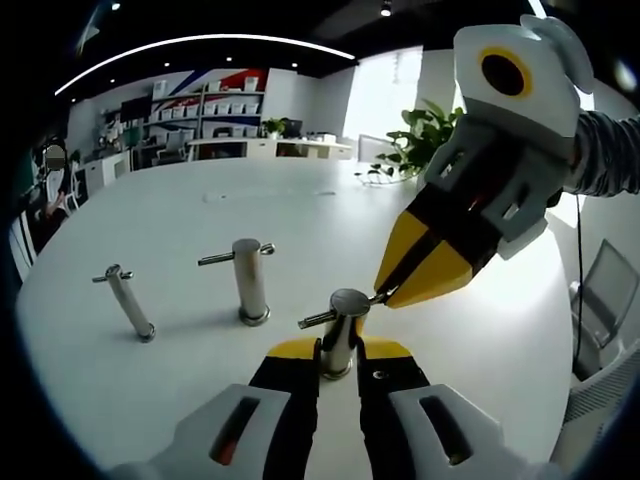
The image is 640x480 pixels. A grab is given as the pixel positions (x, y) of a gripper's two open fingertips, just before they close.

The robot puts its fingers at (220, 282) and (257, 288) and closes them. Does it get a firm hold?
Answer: No

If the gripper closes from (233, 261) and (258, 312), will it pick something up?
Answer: Yes

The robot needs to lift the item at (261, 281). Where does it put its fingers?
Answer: [[190, 298], [287, 274]]

